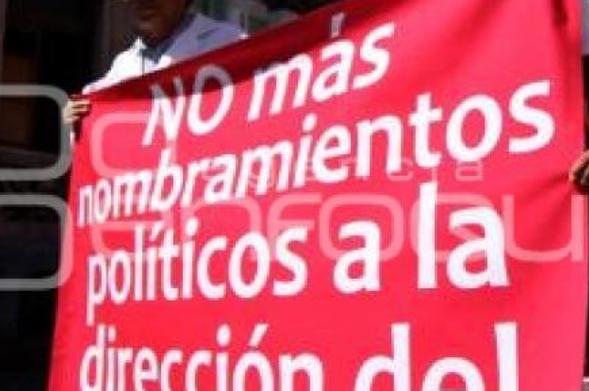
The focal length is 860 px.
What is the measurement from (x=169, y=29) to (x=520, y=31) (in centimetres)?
157

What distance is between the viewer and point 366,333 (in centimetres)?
185

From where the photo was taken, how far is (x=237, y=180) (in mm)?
2284

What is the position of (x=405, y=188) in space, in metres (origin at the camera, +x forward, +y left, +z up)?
(1.89, -0.24, 0.01)

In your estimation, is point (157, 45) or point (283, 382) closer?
point (283, 382)

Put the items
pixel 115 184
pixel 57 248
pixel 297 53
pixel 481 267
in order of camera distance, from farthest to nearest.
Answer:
pixel 57 248 → pixel 115 184 → pixel 297 53 → pixel 481 267

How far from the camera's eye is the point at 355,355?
186 centimetres

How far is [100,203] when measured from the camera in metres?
2.78

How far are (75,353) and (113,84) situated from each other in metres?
0.90

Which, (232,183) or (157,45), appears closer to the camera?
(232,183)

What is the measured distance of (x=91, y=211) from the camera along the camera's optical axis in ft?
9.27

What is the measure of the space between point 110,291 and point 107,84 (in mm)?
771

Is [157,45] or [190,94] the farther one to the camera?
[157,45]

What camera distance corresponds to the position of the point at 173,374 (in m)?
2.26

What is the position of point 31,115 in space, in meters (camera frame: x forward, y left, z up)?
(10.96, 3.40, 1.04)

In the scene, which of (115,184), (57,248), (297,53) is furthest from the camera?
(57,248)

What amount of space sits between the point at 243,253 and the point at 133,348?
50cm

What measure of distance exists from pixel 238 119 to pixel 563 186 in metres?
0.97

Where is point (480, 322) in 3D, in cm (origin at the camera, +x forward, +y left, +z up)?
(169, -36, -24)

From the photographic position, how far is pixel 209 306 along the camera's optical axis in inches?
87.6

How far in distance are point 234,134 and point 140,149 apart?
460 millimetres

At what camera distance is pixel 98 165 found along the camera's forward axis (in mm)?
2855

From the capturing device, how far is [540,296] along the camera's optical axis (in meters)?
1.63
